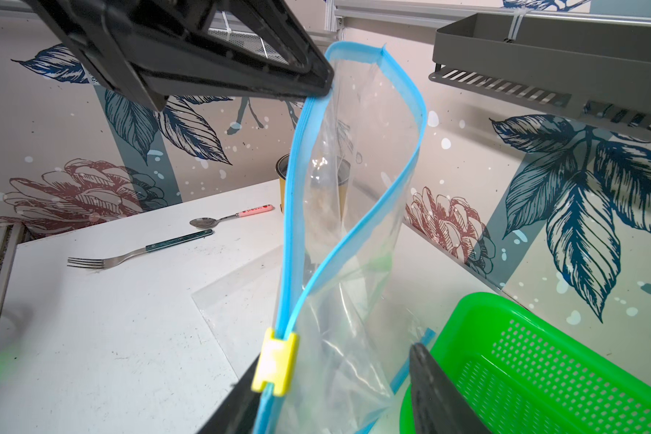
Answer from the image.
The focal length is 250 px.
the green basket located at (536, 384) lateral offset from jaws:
right 10.8 inches
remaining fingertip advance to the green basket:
6.0 inches
